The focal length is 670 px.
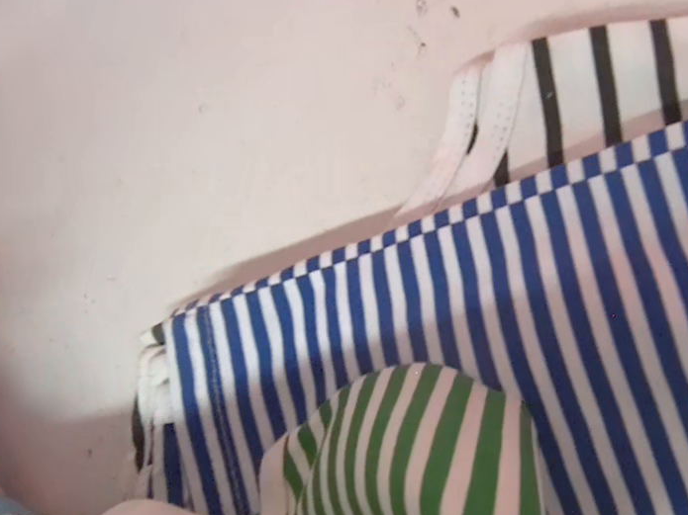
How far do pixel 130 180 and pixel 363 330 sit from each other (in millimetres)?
143

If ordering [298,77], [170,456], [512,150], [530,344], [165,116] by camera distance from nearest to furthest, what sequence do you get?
1. [530,344]
2. [512,150]
3. [170,456]
4. [298,77]
5. [165,116]

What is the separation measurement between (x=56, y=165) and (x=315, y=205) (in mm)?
140

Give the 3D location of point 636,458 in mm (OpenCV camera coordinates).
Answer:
(79, 51, 165)

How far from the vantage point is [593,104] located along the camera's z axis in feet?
0.672

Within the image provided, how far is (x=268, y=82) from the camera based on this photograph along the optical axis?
0.946 feet

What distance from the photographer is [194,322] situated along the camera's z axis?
0.254 metres

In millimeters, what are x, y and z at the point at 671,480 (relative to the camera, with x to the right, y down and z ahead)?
(87, 55, 159)

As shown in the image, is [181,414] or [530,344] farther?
[181,414]

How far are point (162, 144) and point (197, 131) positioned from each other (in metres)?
0.018

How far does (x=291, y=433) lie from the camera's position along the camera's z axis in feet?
0.690

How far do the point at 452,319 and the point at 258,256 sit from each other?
92mm

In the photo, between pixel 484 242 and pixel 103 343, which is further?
pixel 103 343

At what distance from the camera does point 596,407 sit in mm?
174

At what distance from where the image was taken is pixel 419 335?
20.7 cm

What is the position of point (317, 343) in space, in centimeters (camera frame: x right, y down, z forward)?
(-0.7, 2.7, 22.5)

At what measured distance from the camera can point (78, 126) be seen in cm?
33.8

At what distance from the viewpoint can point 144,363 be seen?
269 millimetres

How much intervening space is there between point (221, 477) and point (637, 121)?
0.570 feet

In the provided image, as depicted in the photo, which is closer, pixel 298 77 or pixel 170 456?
pixel 170 456

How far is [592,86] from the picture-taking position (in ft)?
0.673

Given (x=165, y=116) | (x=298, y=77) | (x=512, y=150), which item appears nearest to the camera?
(x=512, y=150)

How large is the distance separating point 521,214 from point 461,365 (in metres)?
0.047
